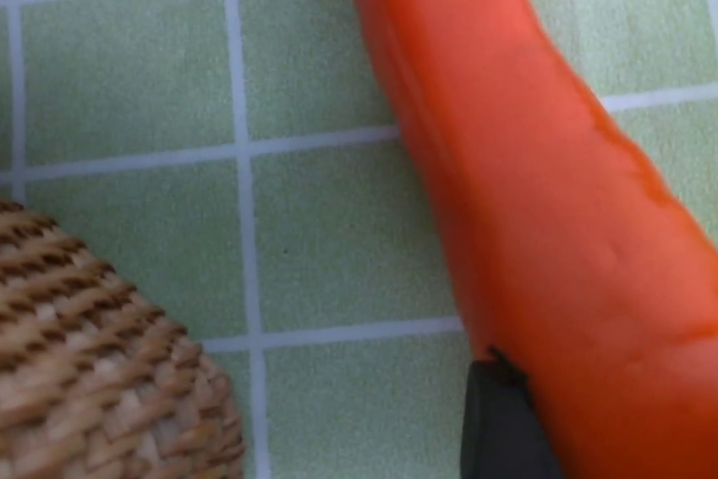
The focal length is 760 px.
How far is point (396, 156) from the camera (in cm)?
15.0
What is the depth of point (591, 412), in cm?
9.6
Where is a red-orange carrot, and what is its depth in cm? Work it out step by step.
Position in the image: (565, 234)
Edges: (448, 269), (628, 138)
Span in pixels = sqrt((628 - 448)^2 + (269 - 138)^2) = 223 px
True span ≈ 3.2 cm
Distance from the camera = focal length * true span / span in pixels = 760 * 3.2 / 223 = 10.9 cm
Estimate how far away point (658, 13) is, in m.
0.15
